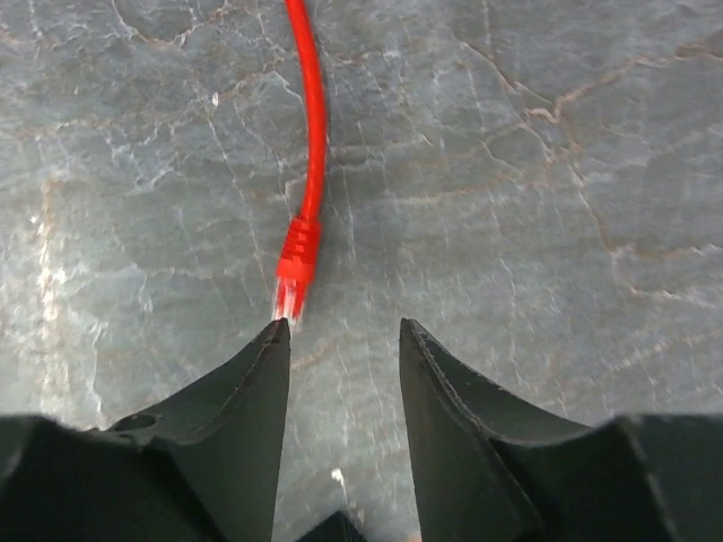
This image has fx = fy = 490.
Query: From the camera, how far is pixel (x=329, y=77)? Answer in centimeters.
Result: 16.7 centimeters, roughly.
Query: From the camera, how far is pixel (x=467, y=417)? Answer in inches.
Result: 3.0 inches.
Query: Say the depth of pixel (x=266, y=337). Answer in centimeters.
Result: I'd say 12.5 centimeters.
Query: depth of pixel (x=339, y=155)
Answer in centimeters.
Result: Roughly 17.4 centimeters from the viewpoint.
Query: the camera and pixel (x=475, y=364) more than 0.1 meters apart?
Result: yes
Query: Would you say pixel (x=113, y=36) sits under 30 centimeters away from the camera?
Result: yes
